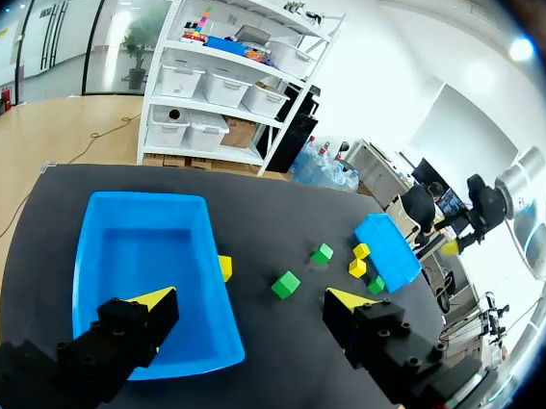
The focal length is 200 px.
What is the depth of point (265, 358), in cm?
23.4
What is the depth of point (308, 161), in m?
1.929
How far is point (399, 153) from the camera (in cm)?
259.8
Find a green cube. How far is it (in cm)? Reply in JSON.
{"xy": [284, 287], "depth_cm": 30.1}
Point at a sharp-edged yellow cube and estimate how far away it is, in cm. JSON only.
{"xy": [226, 263], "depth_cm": 29.3}
